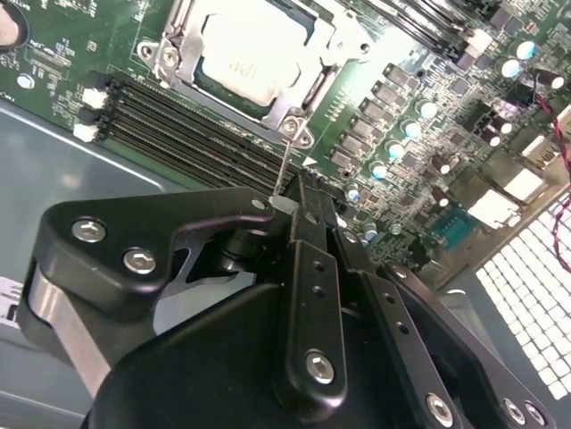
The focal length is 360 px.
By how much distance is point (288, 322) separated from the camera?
7.0cm

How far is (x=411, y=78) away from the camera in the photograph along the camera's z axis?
180 mm

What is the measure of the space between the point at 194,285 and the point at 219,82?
11.8cm

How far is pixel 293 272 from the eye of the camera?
0.087 m

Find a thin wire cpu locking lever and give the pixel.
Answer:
(284, 165)

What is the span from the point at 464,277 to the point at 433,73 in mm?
115

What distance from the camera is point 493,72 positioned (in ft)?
0.583

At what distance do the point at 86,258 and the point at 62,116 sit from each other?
17.1 centimetres

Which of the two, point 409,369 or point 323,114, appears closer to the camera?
point 409,369

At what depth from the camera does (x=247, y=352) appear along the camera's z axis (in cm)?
6.7

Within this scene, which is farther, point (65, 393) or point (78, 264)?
point (65, 393)

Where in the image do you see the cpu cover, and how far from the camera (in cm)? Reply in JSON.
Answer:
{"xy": [324, 56], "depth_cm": 17.3}

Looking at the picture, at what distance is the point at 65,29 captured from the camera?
17.3 cm

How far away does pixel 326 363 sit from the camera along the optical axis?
64 mm

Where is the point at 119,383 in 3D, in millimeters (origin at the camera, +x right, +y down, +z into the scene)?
(-24, 25, 52)

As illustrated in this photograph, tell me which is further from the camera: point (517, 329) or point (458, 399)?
point (517, 329)

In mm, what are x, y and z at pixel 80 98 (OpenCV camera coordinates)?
(-110, -62, 191)

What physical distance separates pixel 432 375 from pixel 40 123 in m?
0.222

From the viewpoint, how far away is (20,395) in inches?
9.17
